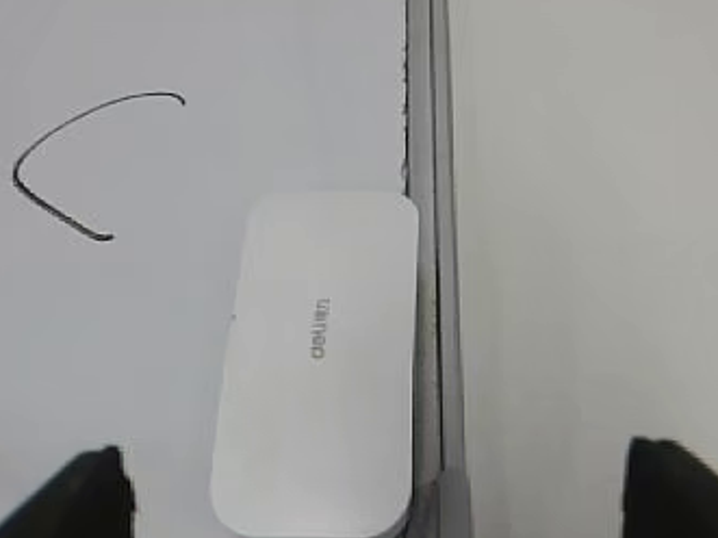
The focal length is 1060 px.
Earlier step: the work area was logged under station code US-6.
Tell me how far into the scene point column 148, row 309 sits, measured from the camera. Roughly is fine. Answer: 395 millimetres.
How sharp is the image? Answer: The image is somewhat soft and low in resolution, with the dark shapes at the bottom corners blurred.
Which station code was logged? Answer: The logged station code was US-6.
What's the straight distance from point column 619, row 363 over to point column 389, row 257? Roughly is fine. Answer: 89 millimetres.
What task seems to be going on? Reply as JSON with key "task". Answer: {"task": "wiping a black pen mark off a whiteboard"}
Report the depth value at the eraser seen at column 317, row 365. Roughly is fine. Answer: 348 millimetres.
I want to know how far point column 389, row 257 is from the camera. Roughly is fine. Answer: 373 millimetres.
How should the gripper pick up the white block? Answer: Grip it across its two long sides, keeping clear of the grey strip beside it.
